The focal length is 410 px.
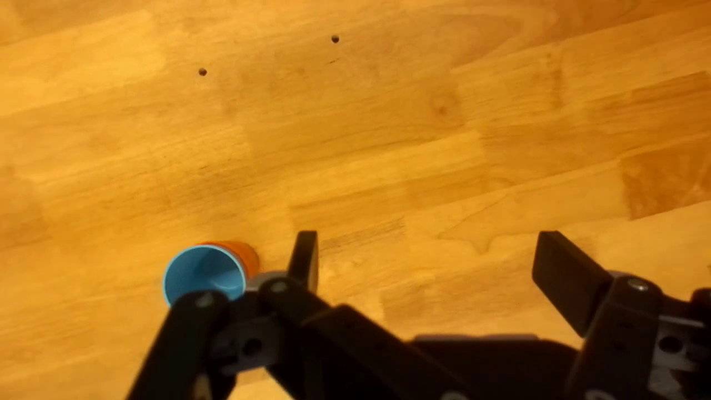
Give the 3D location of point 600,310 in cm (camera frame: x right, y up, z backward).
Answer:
(5.9, -2.6, -9.8)

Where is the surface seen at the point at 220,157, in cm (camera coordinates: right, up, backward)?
(-15.7, 5.2, -47.3)

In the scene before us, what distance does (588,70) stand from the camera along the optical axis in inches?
18.37

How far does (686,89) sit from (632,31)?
3.58 inches

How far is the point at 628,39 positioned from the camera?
0.47 metres

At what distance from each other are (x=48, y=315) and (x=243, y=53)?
0.38m

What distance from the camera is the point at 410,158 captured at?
47.3 centimetres

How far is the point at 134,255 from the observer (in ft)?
1.57

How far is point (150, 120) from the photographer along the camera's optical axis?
0.47 metres

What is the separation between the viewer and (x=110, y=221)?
1.564 ft

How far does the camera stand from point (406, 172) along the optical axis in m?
0.47

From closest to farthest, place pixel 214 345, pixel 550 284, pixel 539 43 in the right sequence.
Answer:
pixel 214 345 < pixel 550 284 < pixel 539 43

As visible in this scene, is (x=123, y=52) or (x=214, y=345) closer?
(x=214, y=345)

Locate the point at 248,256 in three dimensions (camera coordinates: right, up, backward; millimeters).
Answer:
(-117, -59, -444)

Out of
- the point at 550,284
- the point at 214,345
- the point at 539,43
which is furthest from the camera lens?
the point at 539,43

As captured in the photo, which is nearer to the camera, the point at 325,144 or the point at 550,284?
the point at 550,284

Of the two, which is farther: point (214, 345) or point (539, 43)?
point (539, 43)

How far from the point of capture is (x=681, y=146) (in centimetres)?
47.1

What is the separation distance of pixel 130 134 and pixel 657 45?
2.009 ft

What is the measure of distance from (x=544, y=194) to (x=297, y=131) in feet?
0.97

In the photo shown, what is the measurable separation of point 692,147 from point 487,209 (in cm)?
24.5

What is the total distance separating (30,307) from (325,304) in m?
0.54

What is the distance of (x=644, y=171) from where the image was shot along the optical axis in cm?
47.2
